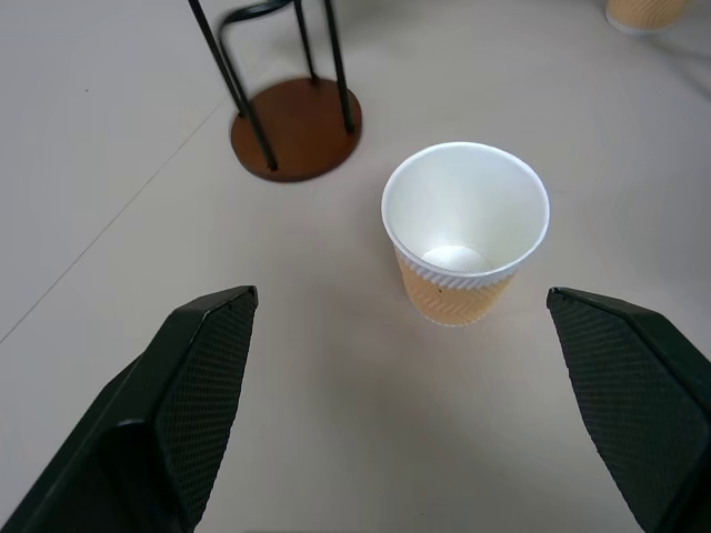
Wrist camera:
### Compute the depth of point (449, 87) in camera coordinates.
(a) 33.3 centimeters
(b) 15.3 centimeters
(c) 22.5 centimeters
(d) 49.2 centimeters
a

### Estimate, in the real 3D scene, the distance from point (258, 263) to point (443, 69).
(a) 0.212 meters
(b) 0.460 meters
a

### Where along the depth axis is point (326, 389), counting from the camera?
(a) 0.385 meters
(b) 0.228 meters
b

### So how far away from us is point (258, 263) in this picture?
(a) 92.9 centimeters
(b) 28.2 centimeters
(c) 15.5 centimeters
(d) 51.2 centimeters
b

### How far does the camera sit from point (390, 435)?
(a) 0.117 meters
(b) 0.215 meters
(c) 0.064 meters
b

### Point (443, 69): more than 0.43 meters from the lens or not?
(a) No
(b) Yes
a

